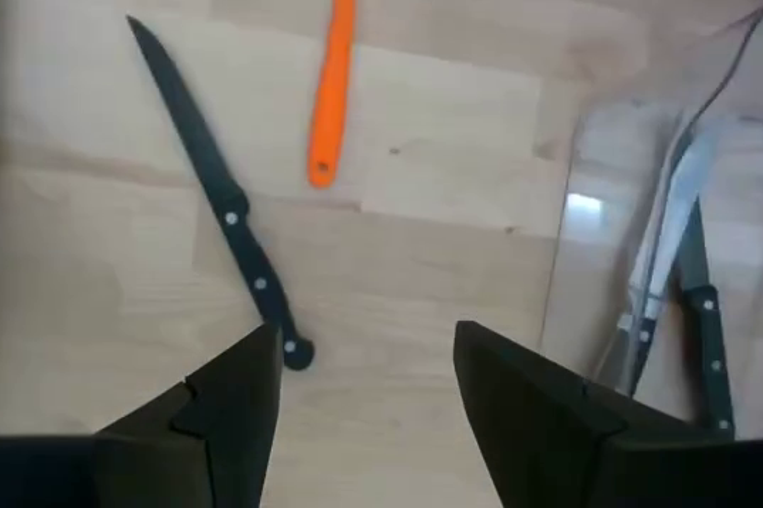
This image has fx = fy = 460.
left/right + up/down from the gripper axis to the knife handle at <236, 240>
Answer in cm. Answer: 5.9 centimetres left; 2.4 centimetres down
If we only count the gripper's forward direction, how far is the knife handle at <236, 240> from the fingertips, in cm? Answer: 15.0 centimetres
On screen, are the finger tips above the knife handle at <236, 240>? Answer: no
